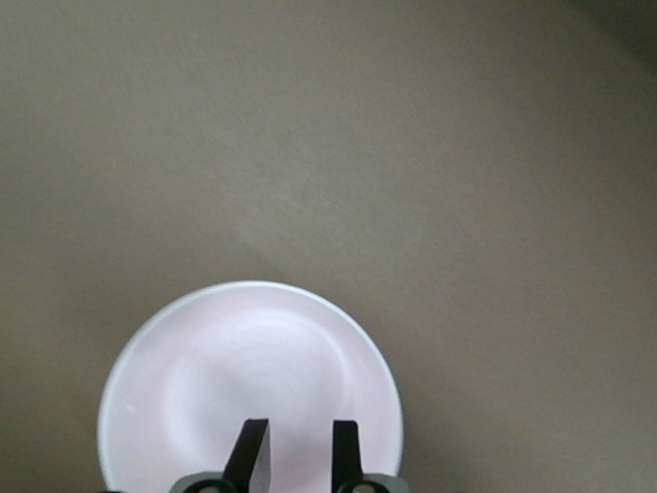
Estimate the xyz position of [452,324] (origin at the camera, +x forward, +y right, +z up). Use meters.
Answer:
(0.264, 0.061, -0.039)

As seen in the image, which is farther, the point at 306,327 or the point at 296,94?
the point at 296,94

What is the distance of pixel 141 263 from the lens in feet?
0.86

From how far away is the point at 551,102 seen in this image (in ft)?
0.89

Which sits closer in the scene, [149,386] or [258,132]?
[149,386]

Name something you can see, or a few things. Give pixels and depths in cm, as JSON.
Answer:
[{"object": "pink bowl", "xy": [232, 366], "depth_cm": 24.5}]

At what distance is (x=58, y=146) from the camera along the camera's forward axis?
26.4 cm

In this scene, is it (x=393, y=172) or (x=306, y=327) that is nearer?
(x=306, y=327)

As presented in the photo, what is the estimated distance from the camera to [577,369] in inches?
10.40

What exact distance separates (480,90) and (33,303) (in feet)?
0.81

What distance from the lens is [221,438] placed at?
0.24 m

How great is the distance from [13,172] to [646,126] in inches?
12.64

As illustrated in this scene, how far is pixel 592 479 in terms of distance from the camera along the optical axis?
0.858ft

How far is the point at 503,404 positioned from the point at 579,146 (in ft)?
0.45

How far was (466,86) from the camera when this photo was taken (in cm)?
27.2

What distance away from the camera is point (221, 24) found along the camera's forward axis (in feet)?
0.89

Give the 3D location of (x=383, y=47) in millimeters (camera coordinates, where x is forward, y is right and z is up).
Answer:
(271, 28, 101)

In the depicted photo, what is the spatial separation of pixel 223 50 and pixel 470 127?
0.428 feet
